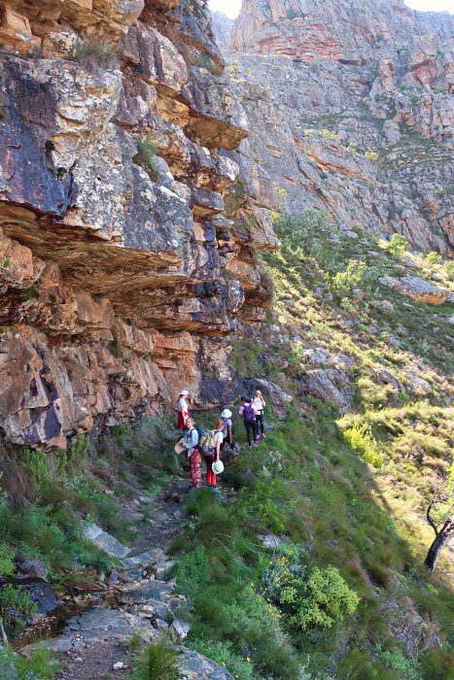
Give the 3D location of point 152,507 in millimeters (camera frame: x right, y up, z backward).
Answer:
(-1227, -2750, -7754)

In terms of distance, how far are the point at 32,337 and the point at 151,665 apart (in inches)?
191

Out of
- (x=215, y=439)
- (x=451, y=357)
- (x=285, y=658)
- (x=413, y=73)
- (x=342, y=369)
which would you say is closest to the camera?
(x=285, y=658)

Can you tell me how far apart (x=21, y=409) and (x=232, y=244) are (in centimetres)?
775

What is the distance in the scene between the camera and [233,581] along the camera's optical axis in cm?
603

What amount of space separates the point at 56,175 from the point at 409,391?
59.9 ft

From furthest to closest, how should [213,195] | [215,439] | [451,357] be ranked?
[451,357] > [213,195] > [215,439]

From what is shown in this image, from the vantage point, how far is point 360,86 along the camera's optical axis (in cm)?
6844

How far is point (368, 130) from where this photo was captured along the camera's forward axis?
194 ft

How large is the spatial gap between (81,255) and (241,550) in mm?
4839

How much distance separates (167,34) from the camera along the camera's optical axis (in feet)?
34.7

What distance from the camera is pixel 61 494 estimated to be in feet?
20.6

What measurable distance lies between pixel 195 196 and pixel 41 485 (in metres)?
6.67

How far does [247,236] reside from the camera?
15.0 m

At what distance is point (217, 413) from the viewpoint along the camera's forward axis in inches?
496

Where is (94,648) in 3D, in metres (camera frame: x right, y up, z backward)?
(-1.13, -2.63, -4.03)

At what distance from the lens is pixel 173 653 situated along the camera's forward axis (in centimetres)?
378

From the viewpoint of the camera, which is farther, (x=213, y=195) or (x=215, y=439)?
(x=213, y=195)

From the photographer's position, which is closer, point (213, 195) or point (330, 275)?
point (213, 195)

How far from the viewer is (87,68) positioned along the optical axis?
20.2 feet

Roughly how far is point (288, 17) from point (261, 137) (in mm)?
52544

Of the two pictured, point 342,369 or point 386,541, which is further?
point 342,369

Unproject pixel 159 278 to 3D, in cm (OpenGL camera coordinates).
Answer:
(-118, 108, -829)
